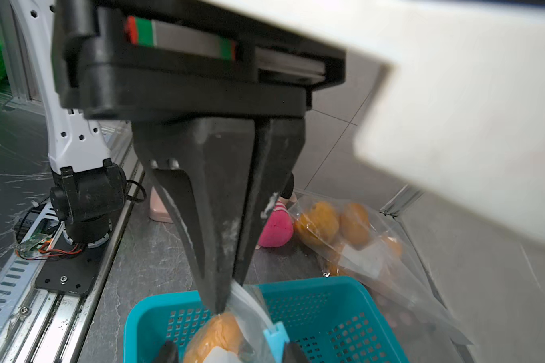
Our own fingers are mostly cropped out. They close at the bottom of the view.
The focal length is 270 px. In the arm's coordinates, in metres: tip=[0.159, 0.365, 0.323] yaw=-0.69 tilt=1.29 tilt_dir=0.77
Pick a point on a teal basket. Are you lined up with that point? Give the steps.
Teal basket: pixel (329, 315)
Where the gripper would land if it went straight down: (236, 353)
Offset right in the picture ≈ 0.256 m
Offset up in the picture ≈ 0.162 m
Picture right, in the arm's axes = (cos(yaw), sin(yaw)) = (cos(-0.69), sin(-0.69)) = (0.771, -0.637)
Picture up, in the arm's axes = (-sin(yaw), cos(yaw)) = (0.637, 0.771)
Move = offset right × picture right + offset up × picture up = 0.256 × (0.771, -0.637) + 0.162 × (0.637, 0.771) = (0.301, -0.038) m
Target = tip + move = (0.159, 0.365) + (0.301, -0.038) = (0.460, 0.327) m
Distance to move = √(0.301² + (-0.038)²) = 0.303 m
Lined up (within 0.02 m)? 0.303 ≥ 0.02, so no
